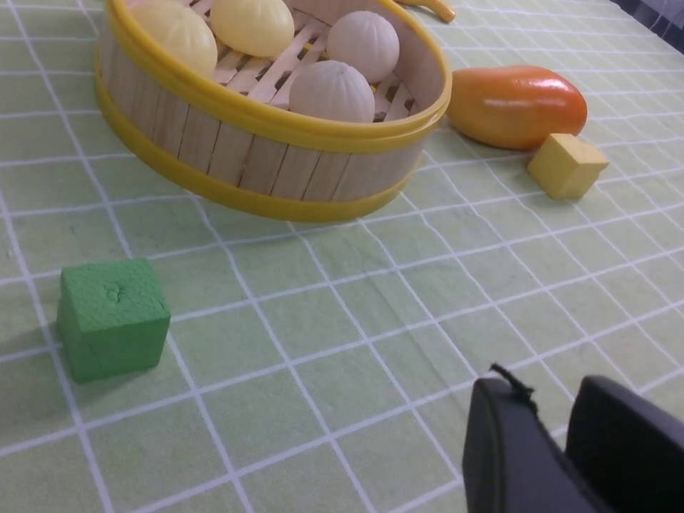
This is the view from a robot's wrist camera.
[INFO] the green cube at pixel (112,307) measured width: 46 mm
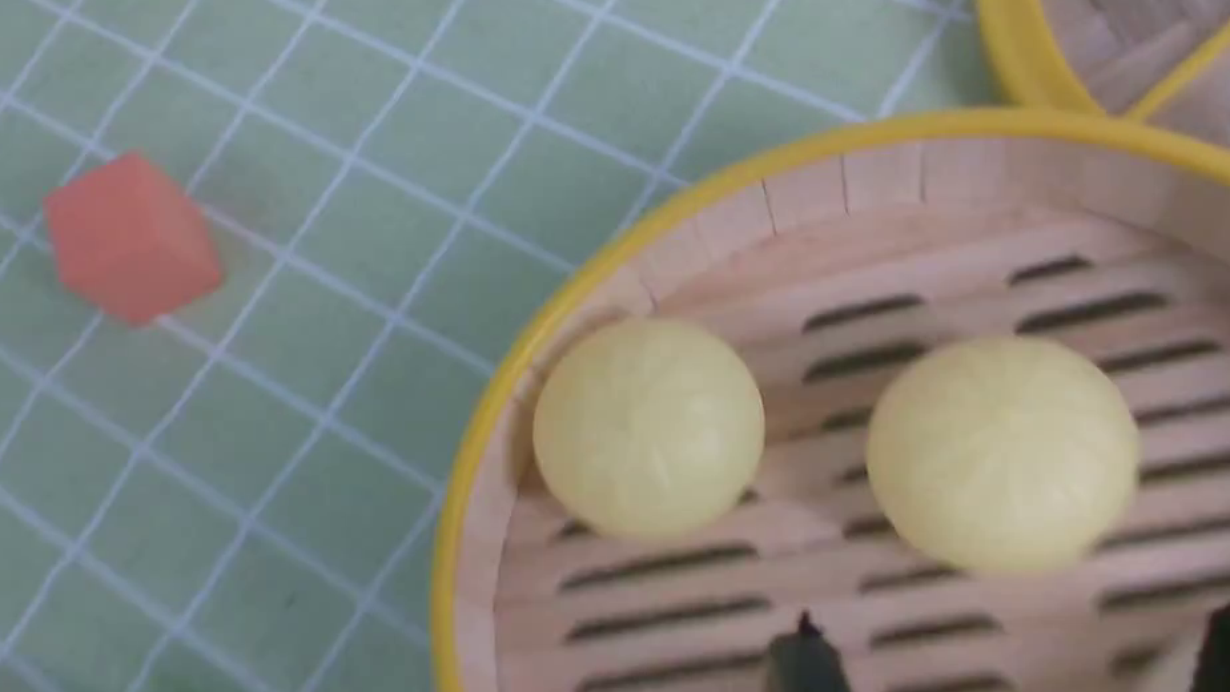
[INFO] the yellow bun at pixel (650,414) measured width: 53 mm
